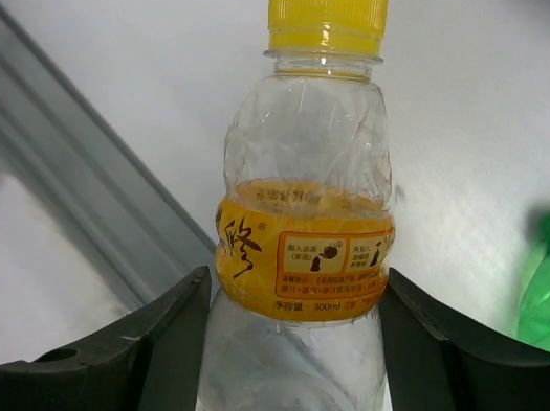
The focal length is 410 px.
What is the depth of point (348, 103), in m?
0.111
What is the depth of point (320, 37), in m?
0.104
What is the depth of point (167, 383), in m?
0.097
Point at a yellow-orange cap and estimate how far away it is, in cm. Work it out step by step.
Location: (322, 10)
Edge pixels: (270, 9), (386, 15)
Apparent span = √((386 − 270)² + (15 − 9)²) = 116 px
Physical span ≈ 3.1 cm
Distance = focal length × physical span ÷ apparent span = 410 × 3.1 ÷ 116 = 11.0 cm
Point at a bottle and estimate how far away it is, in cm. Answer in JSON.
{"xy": [291, 388], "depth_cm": 11.9}
